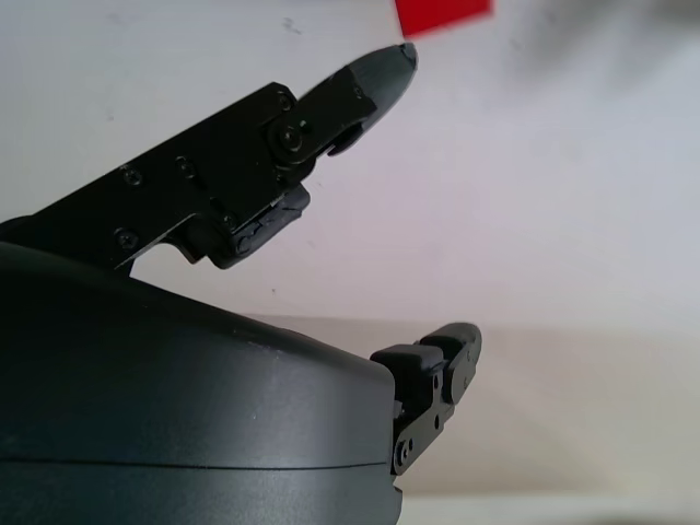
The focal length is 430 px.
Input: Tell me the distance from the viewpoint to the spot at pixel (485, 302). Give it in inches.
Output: 23.9 in
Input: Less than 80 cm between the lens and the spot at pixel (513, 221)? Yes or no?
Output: Yes
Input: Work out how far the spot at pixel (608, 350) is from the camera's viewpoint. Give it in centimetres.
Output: 79.2 cm
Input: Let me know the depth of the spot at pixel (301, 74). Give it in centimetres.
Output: 30.3 cm
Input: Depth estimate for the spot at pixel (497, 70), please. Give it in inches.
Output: 11.9 in
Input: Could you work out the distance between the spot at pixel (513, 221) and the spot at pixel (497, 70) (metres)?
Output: 0.187 m
